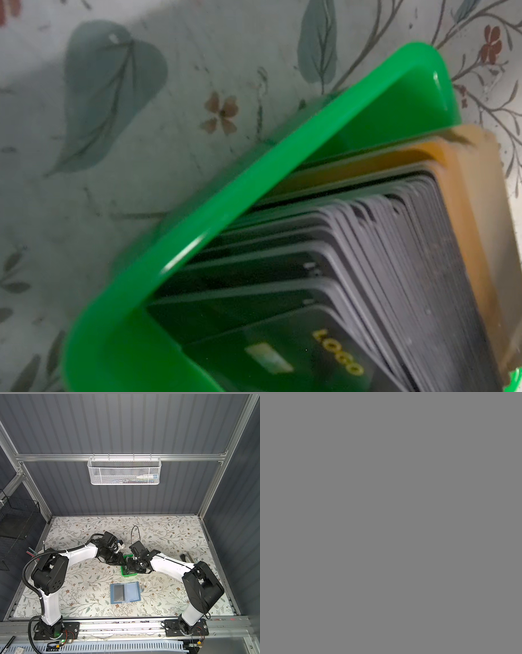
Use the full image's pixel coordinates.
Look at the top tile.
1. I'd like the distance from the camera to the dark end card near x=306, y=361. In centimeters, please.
8
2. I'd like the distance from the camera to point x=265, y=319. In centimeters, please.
8
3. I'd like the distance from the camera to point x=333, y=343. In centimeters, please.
8
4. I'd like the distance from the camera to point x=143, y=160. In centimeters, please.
10
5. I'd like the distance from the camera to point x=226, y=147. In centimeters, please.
11
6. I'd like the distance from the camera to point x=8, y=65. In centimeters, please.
9
